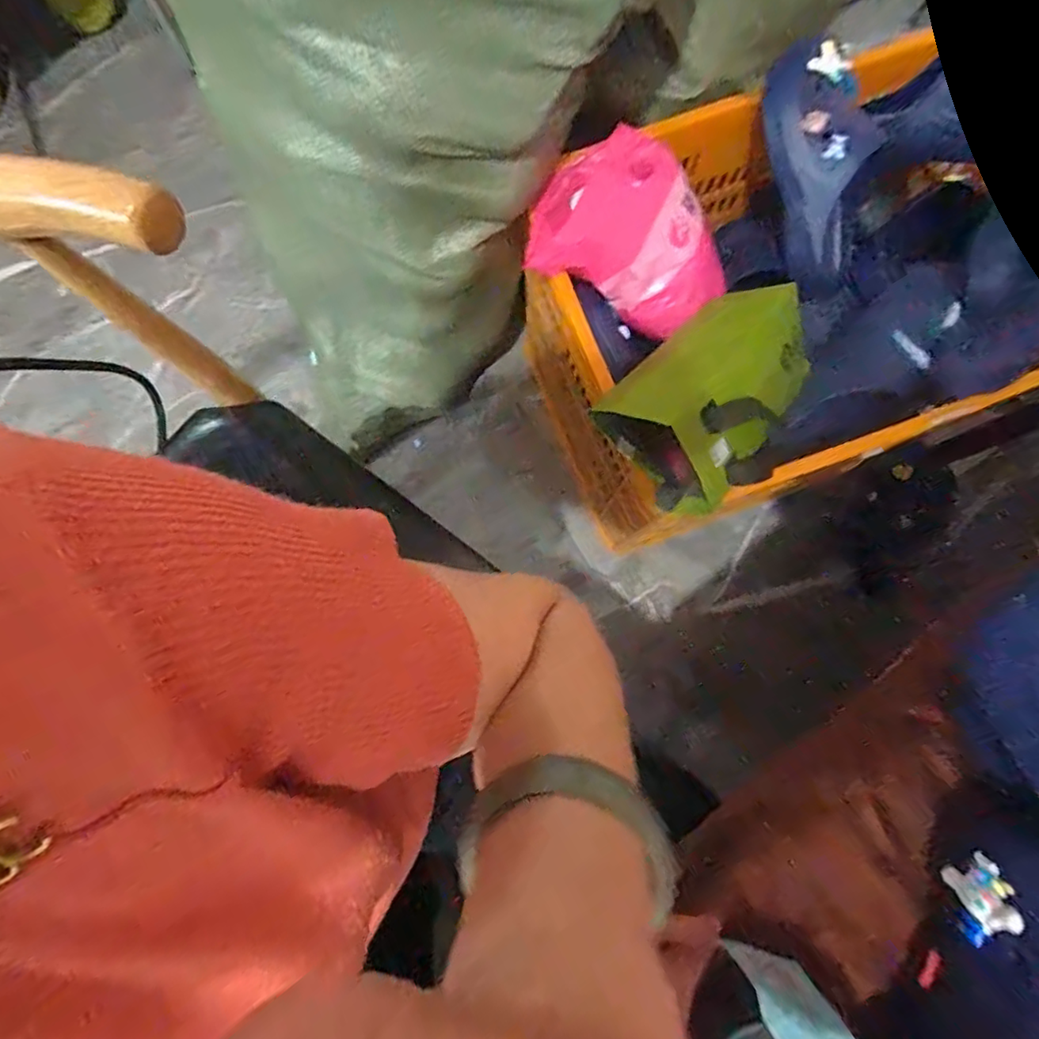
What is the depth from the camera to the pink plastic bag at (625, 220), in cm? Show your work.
Opposite edges: (546, 188), (726, 288)
Real span parallel to the image plane ≈ 24.2 cm
Apparent span = √((726 − 546)² + (288 − 188)²) = 206 px
Focal length ≈ 570 px
Depth = focal length × real span / apparent span = 570 × 24.2 / 206 = 67.0 cm
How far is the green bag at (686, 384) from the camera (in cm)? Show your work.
Opposite edges: (613, 443), (795, 285)
Real span parallel to the image plane ≈ 24.8 cm
Apparent span = √((795 − 613)² + (443 − 285)²) = 241 px
Depth = focal length × real span / apparent span = 570 × 24.8 / 241 = 58.7 cm
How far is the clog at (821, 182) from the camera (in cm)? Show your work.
Opposite edges: (805, 41), (846, 281)
Real span parallel to the image plane ≈ 29.0 cm
Apparent span = √((846 − 805)² + (281 − 41)²) = 243 px
Depth = focal length × real span / apparent span = 570 × 29.0 / 243 = 68.0 cm
